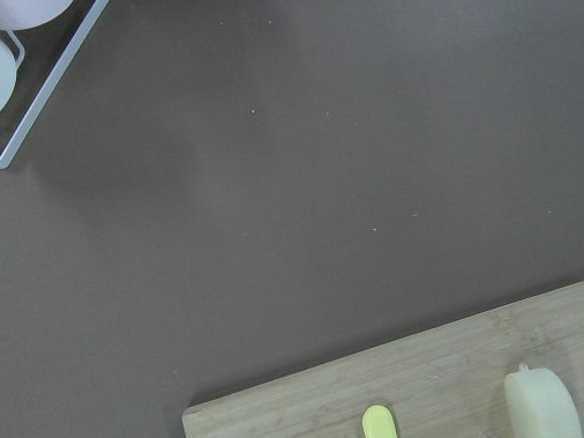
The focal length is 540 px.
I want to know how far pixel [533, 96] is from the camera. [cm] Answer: 44.9 cm
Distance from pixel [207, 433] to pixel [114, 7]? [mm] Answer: 331 mm
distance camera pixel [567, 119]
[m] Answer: 0.449 m
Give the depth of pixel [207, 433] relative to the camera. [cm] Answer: 37.7 cm
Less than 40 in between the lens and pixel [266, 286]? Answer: Yes
